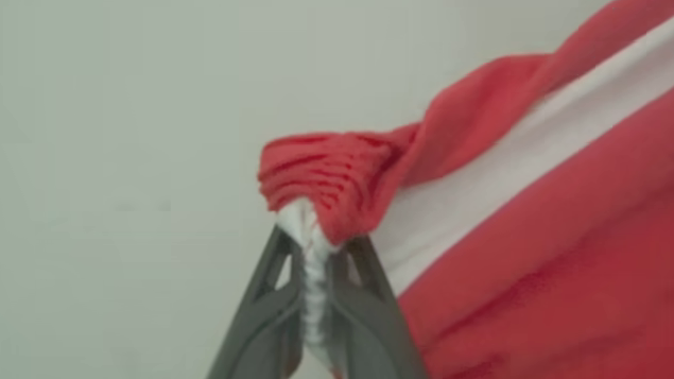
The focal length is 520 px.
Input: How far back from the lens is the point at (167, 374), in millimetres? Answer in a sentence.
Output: From the viewpoint of this photo, the point at (167, 374) is 501 mm away.
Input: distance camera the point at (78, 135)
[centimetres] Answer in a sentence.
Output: The point at (78, 135) has a depth from the camera of 42.9 cm.
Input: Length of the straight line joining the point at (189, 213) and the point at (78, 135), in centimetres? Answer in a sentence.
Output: A straight line from the point at (189, 213) to the point at (78, 135) would be 11.9 cm long.
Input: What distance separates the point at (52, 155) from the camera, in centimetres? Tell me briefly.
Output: The point at (52, 155) sits 42.2 cm from the camera.
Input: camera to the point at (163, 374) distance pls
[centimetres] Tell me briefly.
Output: The point at (163, 374) is at a depth of 50.0 cm.
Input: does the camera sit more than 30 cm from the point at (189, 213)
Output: Yes.
